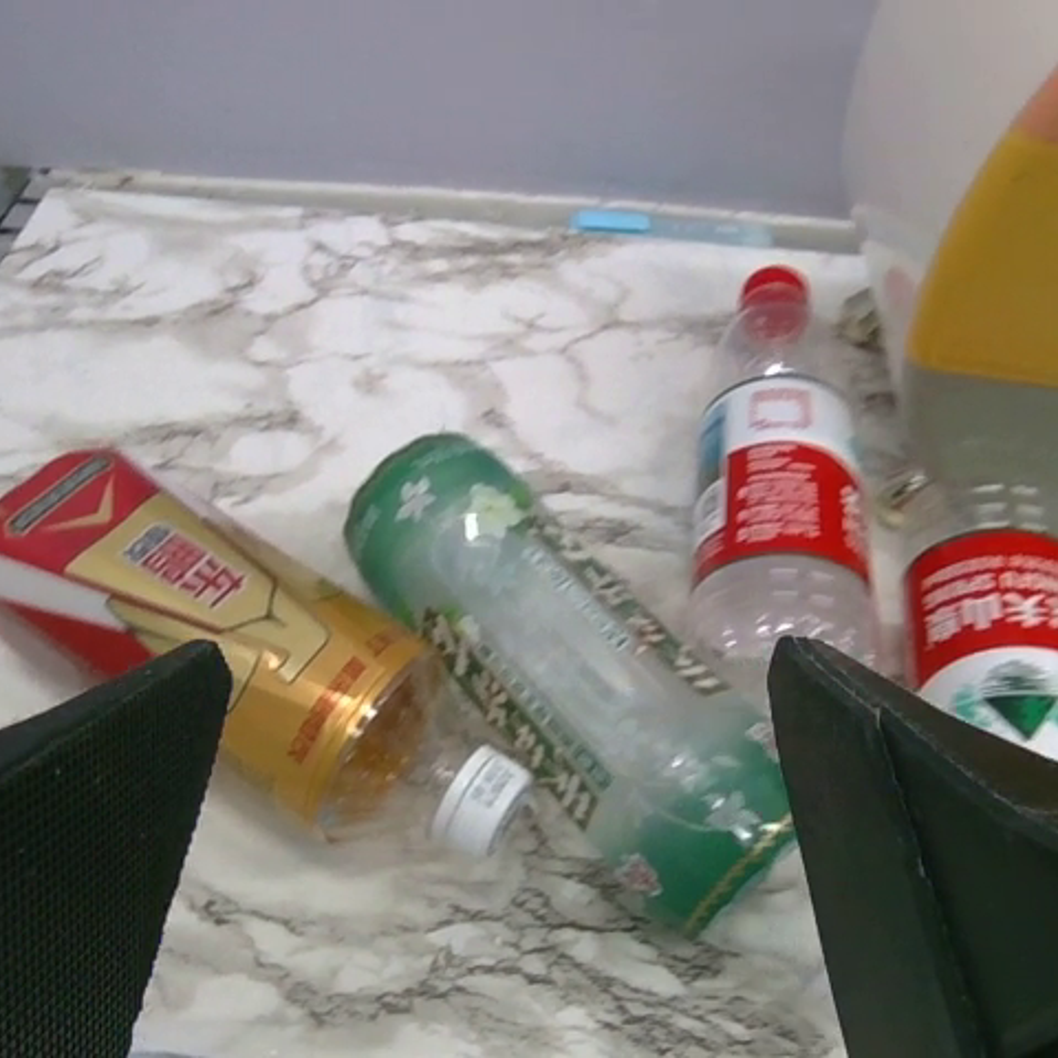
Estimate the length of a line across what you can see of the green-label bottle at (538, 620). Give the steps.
Real size ≈ 17.4 cm
Edge pixels: (397, 451), (757, 882)
Apparent size = √((757 − 397)² + (882 − 451)²) = 562 px
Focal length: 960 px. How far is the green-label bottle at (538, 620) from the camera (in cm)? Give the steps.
Distance from the camera = focal length × real size / apparent size = 960 × 17.4 / 562 = 29.7 cm
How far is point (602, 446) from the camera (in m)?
0.422
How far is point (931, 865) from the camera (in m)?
0.093
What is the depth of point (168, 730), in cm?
12.6
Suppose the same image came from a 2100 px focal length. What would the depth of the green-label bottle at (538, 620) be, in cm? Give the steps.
Distance from the camera = focal length × real size / apparent size = 2100 × 17.4 / 562 = 65.0 cm
